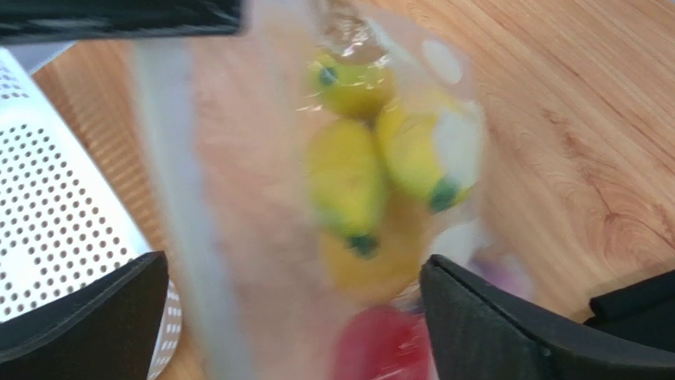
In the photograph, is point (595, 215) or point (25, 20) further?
point (595, 215)

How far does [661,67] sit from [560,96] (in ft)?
0.238

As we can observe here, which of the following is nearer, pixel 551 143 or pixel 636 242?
pixel 636 242

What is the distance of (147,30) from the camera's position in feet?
0.271

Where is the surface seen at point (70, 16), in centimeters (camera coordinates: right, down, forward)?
(-4.4, -2.9, 7.4)

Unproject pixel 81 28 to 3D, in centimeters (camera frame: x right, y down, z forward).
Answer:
(-4.3, -2.7, 7.6)

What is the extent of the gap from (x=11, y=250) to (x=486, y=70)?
16.65 inches

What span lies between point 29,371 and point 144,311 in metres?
0.054

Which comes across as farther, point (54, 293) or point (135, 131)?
point (135, 131)

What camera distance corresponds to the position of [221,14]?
88 millimetres

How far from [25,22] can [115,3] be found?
14 millimetres

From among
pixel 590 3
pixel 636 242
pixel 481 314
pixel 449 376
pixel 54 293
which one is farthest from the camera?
pixel 590 3

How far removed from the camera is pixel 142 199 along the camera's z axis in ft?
1.255

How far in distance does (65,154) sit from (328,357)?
0.292m

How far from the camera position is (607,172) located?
347 mm

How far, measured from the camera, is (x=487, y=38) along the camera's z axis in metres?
0.396

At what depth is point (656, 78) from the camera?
367 mm

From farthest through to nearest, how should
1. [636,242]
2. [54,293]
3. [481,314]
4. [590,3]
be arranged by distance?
[590,3], [54,293], [636,242], [481,314]

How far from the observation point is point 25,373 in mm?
68

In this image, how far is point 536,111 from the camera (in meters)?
0.370

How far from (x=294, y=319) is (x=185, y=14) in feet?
0.922

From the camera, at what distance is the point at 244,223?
36.5 centimetres

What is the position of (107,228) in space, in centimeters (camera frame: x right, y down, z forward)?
(-19.2, 3.2, 37.3)
